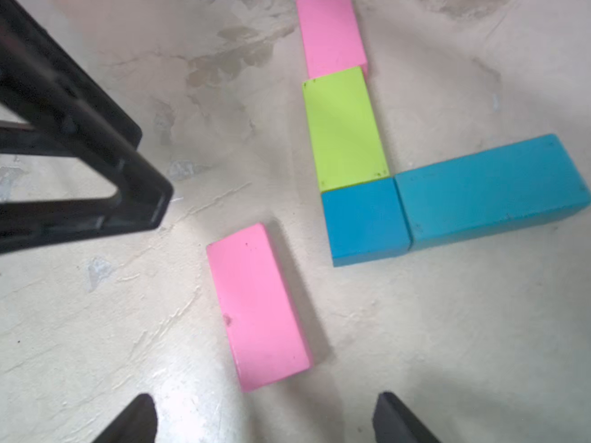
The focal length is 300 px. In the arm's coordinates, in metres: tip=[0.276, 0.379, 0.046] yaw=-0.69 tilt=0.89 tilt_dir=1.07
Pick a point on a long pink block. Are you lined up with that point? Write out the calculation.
Long pink block: at (265, 336)
Going straight down, the gripper lands at: (283, 408)
Offset right in the image ≈ -0.004 m
Offset up in the image ≈ 0.024 m
Image right, in the arm's axes = (cos(yaw), sin(yaw)) = (cos(-0.69), sin(-0.69)) = (0.771, -0.637)
Image up, in the arm's axes = (-sin(yaw), cos(yaw)) = (0.637, 0.771)
Move = offset right * image right + offset up * image up = -0.004 * (0.771, -0.637) + 0.024 * (0.637, 0.771) = (0.012, 0.021) m
Target = tip + move = (0.276, 0.379) + (0.012, 0.021) = (0.288, 0.400) m
Distance to move = sqrt(0.012^2 + 0.021^2) = 0.024 m
Lined up (within 0.02 m)? 0.024 >= 0.02, so no
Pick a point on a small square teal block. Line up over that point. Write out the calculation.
Small square teal block: at (367, 229)
Going straight down, the gripper lands at: (283, 408)
Offset right in the image ≈ 0.038 m
Offset up in the image ≈ 0.062 m
Image right, in the arm's axes = (cos(yaw), sin(yaw)) = (cos(-0.69), sin(-0.69)) = (0.771, -0.637)
Image up, in the arm's axes = (-sin(yaw), cos(yaw)) = (0.637, 0.771)
Move = offset right * image right + offset up * image up = 0.038 * (0.771, -0.637) + 0.062 * (0.637, 0.771) = (0.069, 0.024) m
Target = tip + move = (0.276, 0.379) + (0.069, 0.024) = (0.345, 0.403) m
Distance to move = sqrt(0.069^2 + 0.024^2) = 0.073 m
Already lined up (within 0.02 m)? 0.073 >= 0.02, so no
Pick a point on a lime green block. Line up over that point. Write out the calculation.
Lime green block: at (343, 129)
Going straight down, the gripper lands at: (283, 408)
Offset right in the image ≈ 0.032 m
Offset up in the image ≈ 0.108 m
Image right, in the arm's axes = (cos(yaw), sin(yaw)) = (cos(-0.69), sin(-0.69)) = (0.771, -0.637)
Image up, in the arm's axes = (-sin(yaw), cos(yaw)) = (0.637, 0.771)
Move = offset right * image right + offset up * image up = 0.032 * (0.771, -0.637) + 0.108 * (0.637, 0.771) = (0.093, 0.063) m
Target = tip + move = (0.276, 0.379) + (0.093, 0.063) = (0.369, 0.442) m
Distance to move = sqrt(0.093^2 + 0.063^2) = 0.112 m
Already lined up (within 0.02 m)? 0.112 >= 0.02, so no
